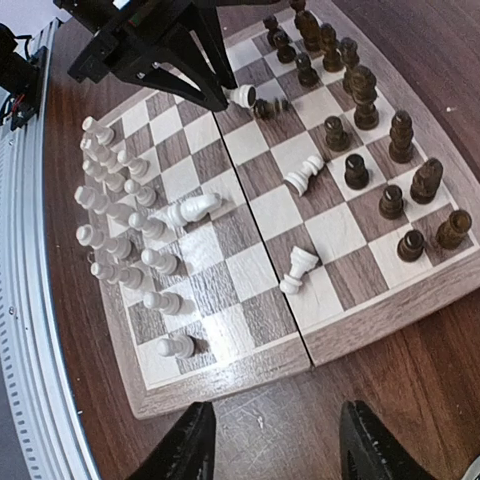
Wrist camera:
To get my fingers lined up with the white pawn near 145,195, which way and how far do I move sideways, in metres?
0.100 m to the left.

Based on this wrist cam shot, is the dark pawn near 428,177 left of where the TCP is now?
No

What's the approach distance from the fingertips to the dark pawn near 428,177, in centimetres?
Close to 10.1 cm.

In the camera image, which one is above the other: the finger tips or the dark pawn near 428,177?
In the camera image, the dark pawn near 428,177 is above the finger tips.

